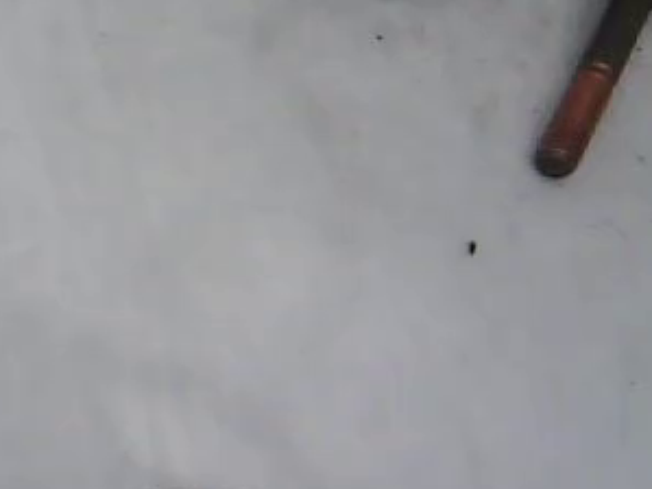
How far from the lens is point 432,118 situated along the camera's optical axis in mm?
238

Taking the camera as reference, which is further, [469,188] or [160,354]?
[469,188]

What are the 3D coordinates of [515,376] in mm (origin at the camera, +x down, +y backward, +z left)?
(27, -225, -38)

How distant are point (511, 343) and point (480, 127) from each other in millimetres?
49

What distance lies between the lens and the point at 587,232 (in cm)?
25.2

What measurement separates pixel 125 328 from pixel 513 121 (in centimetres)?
11.1

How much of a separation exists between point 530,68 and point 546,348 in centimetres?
6.8

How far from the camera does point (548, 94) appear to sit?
0.260 meters

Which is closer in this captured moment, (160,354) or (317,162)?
(160,354)

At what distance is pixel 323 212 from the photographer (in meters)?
0.213

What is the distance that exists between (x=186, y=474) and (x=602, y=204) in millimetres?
126

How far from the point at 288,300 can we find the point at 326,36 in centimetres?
6.1

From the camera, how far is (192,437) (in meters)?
0.181

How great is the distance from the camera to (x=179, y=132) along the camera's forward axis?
201mm

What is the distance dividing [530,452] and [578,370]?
0.025 m

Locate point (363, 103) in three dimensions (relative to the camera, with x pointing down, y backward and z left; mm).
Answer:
(-29, -228, -7)

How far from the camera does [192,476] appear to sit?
179 mm

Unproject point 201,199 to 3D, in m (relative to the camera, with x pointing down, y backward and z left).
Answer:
(-0.008, -0.199, 0.023)

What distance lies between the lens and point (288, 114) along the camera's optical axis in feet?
0.711

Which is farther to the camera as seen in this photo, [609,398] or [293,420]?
[609,398]

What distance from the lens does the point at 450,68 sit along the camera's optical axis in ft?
0.806
